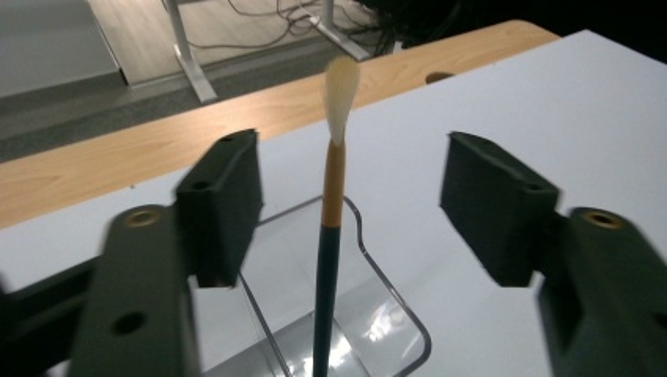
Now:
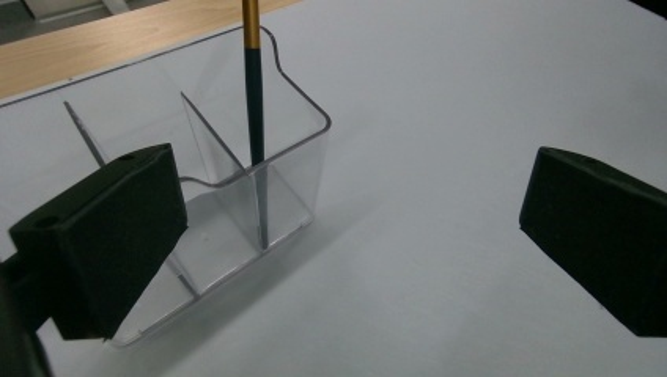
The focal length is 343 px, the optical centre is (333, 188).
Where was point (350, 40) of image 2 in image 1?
[424, 149]
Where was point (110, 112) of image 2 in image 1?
hidden
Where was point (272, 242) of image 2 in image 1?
out of view
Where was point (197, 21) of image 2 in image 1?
[264, 119]
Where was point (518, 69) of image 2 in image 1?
[629, 194]
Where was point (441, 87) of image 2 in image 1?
hidden
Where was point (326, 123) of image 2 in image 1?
[423, 344]
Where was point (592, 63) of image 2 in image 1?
out of view
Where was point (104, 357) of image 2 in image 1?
out of view
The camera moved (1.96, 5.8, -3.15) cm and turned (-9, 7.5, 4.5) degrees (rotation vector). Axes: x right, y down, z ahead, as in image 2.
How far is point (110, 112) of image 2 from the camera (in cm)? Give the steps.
In image 1: hidden, so can't triangulate
Depth by eye ≈ 13.9 cm
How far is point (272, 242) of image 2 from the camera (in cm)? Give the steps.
In image 1: out of view, so can't triangulate
Depth by eye ≈ 19.9 cm
